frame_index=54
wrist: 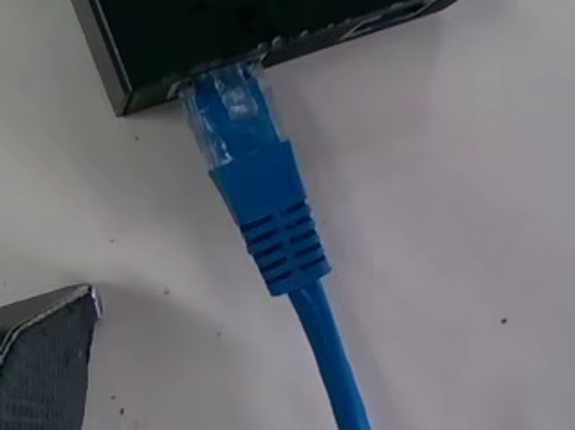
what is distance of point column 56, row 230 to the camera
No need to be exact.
As far as I can tell, point column 56, row 230 is 10 cm from the camera.
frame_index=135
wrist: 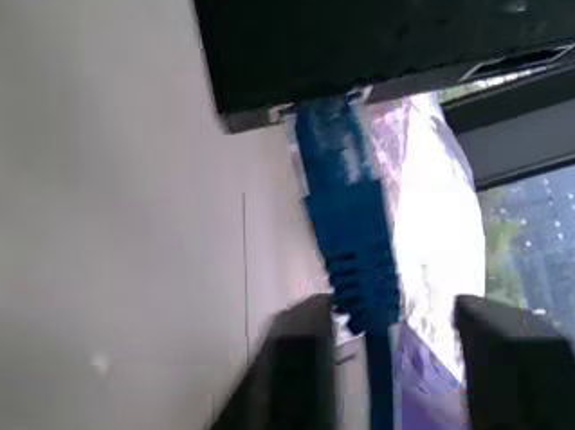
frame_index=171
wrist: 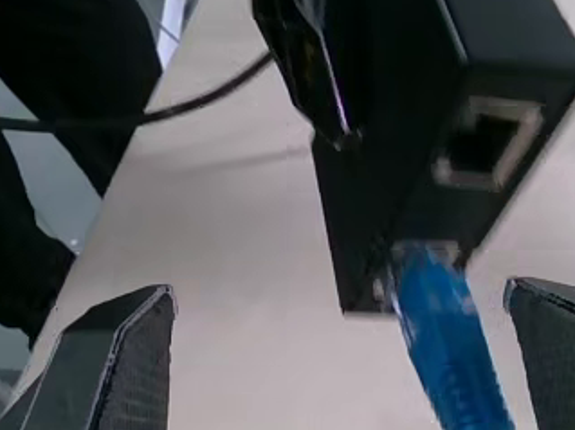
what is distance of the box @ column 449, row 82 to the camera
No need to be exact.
The depth of the box @ column 449, row 82 is 9 cm.
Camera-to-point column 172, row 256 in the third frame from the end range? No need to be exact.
The image puts point column 172, row 256 in the third frame from the end at a depth of 11 cm.
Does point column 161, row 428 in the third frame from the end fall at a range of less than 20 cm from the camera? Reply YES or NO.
YES
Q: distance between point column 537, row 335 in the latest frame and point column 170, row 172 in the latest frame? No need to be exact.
Straight-line distance, point column 537, row 335 in the latest frame to point column 170, row 172 in the latest frame: 24 cm.
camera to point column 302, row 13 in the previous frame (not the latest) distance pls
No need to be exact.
The depth at point column 302, row 13 in the previous frame (not the latest) is 9 cm.
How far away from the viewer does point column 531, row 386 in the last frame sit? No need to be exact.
The camera's distance to point column 531, row 386 in the last frame comes out to 10 cm.
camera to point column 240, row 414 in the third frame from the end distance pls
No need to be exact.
Point column 240, row 414 in the third frame from the end lies at roughly 11 cm from the camera.
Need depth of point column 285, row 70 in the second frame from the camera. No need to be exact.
The distance between the lens and point column 285, row 70 in the second frame is 9 cm.
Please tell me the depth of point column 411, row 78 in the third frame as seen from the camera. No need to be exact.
The image puts point column 411, row 78 in the third frame at a depth of 10 cm.
